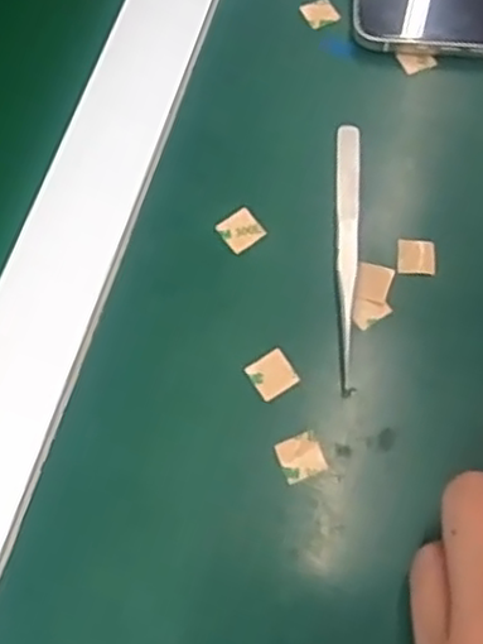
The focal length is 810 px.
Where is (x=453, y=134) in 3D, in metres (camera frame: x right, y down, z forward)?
(0.096, -0.085, 0.352)

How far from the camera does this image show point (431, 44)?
0.358 m

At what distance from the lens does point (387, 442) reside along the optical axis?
294 millimetres

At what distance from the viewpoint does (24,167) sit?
1.094 m

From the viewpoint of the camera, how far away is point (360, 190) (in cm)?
33.5

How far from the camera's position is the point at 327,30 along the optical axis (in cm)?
37.5

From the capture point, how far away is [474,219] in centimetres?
33.0

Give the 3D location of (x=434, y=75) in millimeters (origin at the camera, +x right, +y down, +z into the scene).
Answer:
(90, -115, 362)

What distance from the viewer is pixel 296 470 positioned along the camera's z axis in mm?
291

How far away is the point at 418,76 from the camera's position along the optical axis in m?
0.362

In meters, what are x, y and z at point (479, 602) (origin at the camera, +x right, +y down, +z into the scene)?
(0.064, 0.075, 0.215)

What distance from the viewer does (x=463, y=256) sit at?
0.322m
